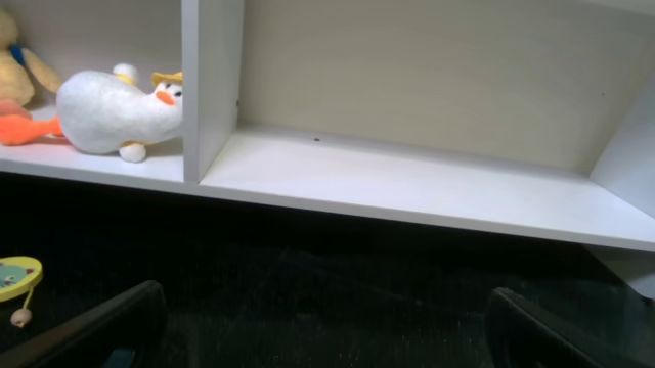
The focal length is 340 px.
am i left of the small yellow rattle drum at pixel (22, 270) no
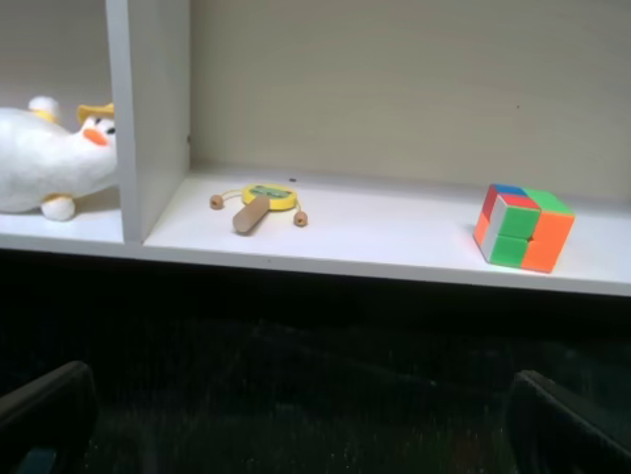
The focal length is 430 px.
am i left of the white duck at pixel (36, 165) no
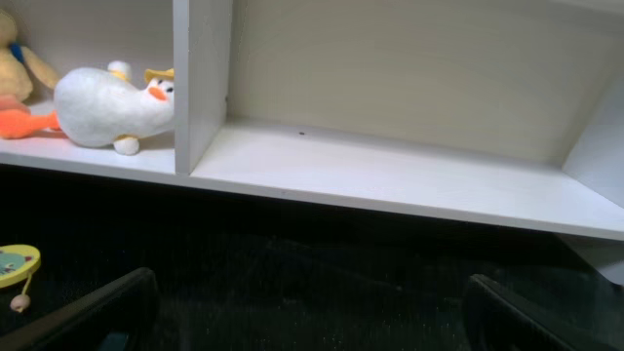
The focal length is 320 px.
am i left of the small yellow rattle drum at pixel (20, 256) no
